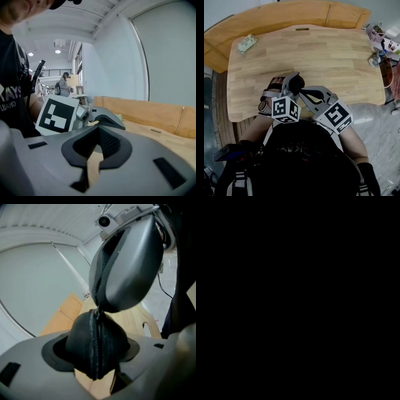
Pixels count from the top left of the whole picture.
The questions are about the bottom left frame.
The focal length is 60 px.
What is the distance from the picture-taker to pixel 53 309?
69.5cm

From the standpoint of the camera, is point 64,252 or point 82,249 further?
point 82,249

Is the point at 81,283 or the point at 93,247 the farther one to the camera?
the point at 93,247

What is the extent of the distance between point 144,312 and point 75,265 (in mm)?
2092

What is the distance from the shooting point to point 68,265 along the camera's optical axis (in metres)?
1.37

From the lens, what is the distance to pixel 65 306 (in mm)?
688

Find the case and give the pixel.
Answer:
(81, 338)

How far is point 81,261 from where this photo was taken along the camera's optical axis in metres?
2.12

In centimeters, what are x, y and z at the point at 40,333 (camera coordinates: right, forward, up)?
(-51.2, 34.0, -30.2)

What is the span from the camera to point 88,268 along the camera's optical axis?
246.1 cm

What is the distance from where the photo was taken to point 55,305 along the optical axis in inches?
29.34

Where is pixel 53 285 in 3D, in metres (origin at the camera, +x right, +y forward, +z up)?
(-0.782, 0.824, 0.297)

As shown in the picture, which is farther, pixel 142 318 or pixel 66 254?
pixel 66 254

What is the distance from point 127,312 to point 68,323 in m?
0.65

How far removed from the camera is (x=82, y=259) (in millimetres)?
2243

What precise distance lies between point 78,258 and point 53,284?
76.48 inches

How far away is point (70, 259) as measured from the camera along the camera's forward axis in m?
1.52
